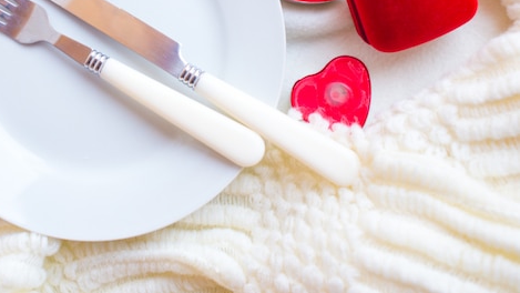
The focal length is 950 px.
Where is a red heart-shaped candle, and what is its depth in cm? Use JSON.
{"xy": [335, 92], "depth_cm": 55.4}
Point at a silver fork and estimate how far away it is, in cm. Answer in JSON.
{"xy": [103, 66], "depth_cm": 54.0}
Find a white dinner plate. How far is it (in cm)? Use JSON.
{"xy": [53, 99], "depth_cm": 55.5}
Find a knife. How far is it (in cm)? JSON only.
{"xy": [195, 77], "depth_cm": 53.5}
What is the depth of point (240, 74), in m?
0.545
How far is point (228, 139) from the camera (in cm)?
52.4
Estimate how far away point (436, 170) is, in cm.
52.2
